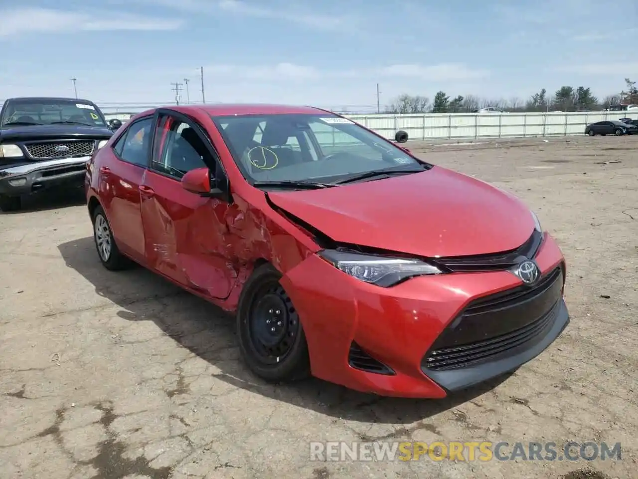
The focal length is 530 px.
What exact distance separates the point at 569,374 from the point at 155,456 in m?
2.26

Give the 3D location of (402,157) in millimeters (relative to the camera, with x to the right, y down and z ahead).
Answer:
(627, -616, 3955)

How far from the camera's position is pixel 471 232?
8.65ft

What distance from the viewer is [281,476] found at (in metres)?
2.24

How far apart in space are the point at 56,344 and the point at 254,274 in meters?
1.74

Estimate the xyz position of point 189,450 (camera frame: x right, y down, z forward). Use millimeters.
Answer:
(-599, 975, 2432)

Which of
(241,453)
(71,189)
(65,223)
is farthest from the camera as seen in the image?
(71,189)

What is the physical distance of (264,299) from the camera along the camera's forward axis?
297 centimetres

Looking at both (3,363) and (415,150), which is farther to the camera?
(415,150)

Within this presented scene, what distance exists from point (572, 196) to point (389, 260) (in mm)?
7605

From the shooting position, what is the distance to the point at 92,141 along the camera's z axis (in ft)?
29.8

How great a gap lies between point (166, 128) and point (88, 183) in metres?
1.91

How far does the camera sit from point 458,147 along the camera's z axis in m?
30.7

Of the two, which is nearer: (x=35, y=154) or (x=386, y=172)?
(x=386, y=172)

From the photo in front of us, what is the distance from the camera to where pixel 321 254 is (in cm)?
254

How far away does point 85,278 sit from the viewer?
5.18 meters

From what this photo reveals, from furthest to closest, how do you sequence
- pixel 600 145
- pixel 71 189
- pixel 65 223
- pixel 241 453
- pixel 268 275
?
pixel 600 145, pixel 71 189, pixel 65 223, pixel 268 275, pixel 241 453

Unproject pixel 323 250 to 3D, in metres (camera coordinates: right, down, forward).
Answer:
(0.02, 0.05, 2.55)

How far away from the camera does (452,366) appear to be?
8.02 feet

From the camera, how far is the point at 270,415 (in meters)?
2.70

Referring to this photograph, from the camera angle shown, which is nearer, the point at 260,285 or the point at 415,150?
the point at 260,285

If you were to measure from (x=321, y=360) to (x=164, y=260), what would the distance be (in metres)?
1.87

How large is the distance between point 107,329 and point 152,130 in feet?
5.34
